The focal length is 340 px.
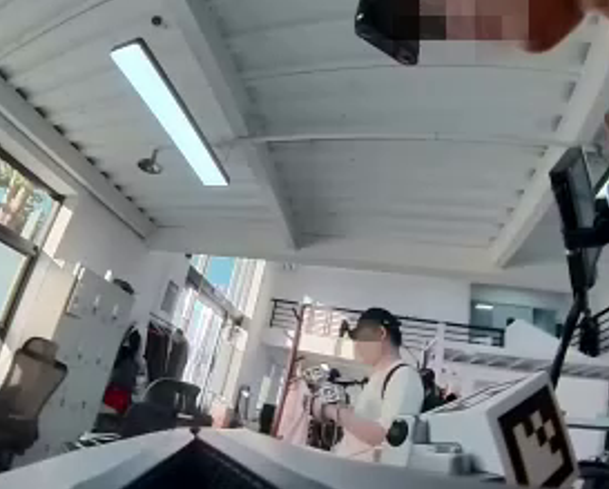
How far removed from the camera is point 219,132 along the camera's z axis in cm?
235.1

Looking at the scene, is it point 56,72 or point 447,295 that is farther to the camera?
point 447,295

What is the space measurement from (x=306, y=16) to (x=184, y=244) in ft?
8.950

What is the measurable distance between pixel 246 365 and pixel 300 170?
8.108 ft

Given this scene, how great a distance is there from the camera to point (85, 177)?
8.801 feet

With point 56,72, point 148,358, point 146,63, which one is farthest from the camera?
point 148,358

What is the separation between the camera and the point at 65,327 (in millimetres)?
2210

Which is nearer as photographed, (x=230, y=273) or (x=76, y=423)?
(x=76, y=423)

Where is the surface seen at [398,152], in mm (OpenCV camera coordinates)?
(634, -601, 2333)

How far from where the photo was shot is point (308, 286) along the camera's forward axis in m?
4.196

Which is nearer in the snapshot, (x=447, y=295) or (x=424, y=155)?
(x=424, y=155)

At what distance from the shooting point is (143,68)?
1.427 meters

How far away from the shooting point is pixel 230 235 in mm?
3583

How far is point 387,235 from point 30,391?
3.309 meters

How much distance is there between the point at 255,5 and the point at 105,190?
2331mm

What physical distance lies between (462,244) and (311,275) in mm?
1772

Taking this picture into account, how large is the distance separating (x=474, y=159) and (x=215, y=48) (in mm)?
1734

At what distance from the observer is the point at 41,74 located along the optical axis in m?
1.832

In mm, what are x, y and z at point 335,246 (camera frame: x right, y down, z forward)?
(300, 21, 3376)

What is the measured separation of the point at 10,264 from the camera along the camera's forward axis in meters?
2.222

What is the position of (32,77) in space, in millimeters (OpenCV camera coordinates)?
(-1902, -1341, 1840)

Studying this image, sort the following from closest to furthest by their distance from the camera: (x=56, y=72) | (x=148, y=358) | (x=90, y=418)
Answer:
(x=56, y=72), (x=90, y=418), (x=148, y=358)

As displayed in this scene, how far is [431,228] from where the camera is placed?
10.024 ft
